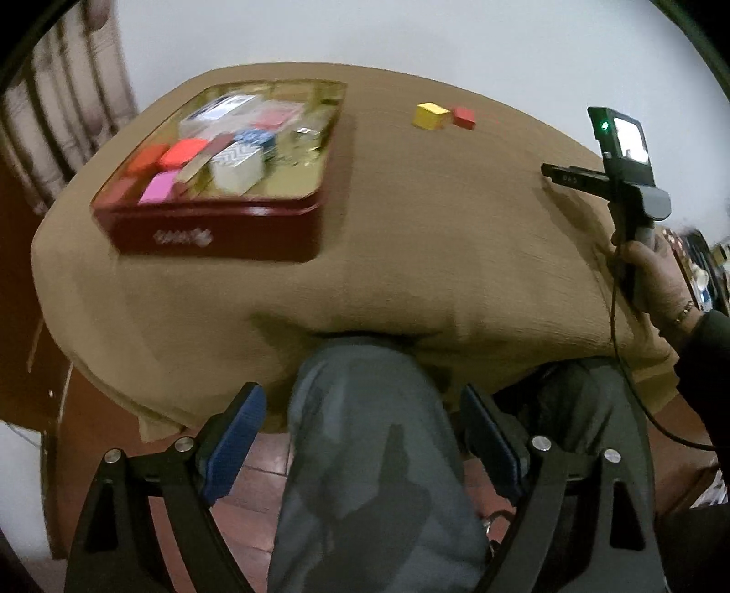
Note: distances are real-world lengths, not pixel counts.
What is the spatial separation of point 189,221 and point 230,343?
0.334 feet

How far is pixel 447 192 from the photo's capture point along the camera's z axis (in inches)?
9.42

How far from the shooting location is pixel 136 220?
0.421 ft

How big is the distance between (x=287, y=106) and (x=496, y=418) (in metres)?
0.333

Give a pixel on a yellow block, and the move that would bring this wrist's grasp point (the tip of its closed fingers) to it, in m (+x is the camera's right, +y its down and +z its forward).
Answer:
[430,115], offset (0.086, -0.278, 0.154)

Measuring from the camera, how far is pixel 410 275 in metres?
0.187

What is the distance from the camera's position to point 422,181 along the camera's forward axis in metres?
0.241

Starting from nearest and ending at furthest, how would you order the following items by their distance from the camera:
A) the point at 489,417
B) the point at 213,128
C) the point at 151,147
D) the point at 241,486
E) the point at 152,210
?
the point at 489,417, the point at 152,210, the point at 151,147, the point at 213,128, the point at 241,486

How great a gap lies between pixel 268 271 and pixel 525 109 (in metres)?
0.693

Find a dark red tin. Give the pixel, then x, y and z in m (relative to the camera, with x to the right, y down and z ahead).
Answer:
[215, 228], at (-0.086, -0.047, 0.143)

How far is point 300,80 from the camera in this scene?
0.238 m

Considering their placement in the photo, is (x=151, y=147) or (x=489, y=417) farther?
(x=151, y=147)

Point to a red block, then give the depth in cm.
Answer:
[464, 117], 32.0 cm

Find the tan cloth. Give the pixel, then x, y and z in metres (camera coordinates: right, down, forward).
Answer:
[411,256], at (0.035, -0.038, 0.195)

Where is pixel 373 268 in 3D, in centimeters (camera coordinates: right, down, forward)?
(0.7, -2.7, 18.5)

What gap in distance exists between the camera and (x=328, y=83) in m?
0.243

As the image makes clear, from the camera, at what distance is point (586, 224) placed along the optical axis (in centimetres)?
27.3

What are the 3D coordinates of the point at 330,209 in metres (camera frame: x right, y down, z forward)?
(-0.025, -0.077, 0.206)

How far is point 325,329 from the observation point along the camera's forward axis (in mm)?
193

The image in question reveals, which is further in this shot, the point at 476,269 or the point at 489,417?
the point at 476,269

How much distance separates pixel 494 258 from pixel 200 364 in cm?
26.9
